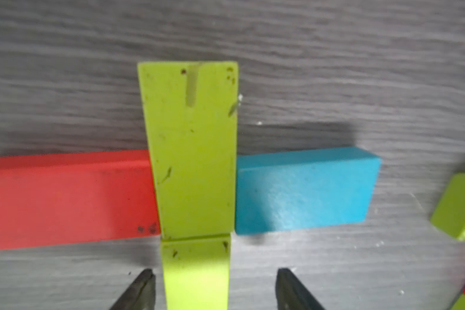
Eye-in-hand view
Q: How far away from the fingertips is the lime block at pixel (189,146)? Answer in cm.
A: 6.5 centimeters
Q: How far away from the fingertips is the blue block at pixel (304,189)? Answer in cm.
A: 5.9 centimeters
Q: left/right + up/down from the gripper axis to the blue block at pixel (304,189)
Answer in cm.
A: right 3.7 centimeters, up 4.5 centimeters
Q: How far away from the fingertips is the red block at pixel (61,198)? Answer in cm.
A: 7.2 centimeters
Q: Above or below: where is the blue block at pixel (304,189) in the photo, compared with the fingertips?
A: above
